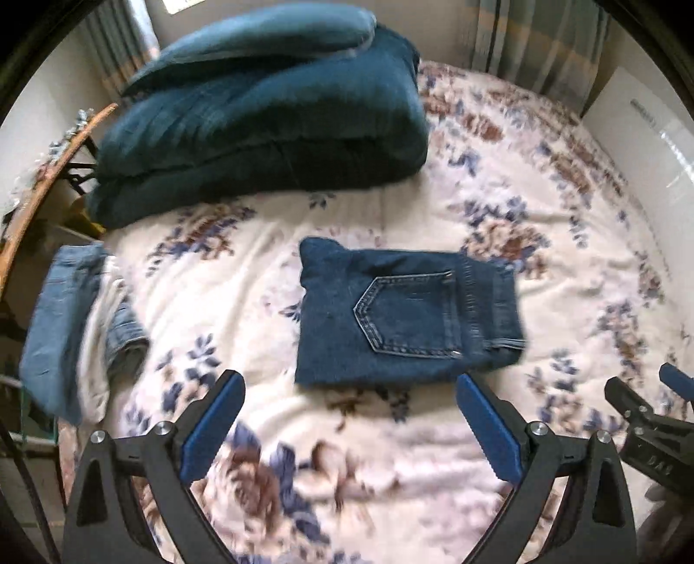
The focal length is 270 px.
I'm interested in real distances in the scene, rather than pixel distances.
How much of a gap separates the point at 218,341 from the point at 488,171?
0.597 meters

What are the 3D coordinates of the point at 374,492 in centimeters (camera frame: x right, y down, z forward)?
(2.9, 23.9, 25.7)

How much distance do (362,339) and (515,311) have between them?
0.629 ft

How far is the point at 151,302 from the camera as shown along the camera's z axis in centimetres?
36.4

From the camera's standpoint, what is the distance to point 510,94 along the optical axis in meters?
0.632

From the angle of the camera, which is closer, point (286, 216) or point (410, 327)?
point (410, 327)

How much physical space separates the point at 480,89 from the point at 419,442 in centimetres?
101.7

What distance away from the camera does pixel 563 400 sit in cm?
28.5

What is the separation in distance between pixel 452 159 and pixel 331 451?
1.858 feet

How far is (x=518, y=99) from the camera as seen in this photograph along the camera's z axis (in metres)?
0.624

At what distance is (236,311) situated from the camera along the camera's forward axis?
35.8cm

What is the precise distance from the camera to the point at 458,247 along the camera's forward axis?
39.8 cm

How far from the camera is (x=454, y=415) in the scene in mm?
292

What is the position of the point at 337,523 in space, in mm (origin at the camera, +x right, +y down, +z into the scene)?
(-15, 284, 239)

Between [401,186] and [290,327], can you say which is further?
[401,186]

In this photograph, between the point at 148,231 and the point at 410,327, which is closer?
the point at 410,327

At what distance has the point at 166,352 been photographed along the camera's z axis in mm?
331

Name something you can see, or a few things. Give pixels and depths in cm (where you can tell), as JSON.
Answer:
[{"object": "thick dark teal folded blanket", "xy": [260, 117], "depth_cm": 33.4}, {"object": "white garment", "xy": [94, 355]}, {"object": "flowered bedspread", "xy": [434, 456], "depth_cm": 27.4}]
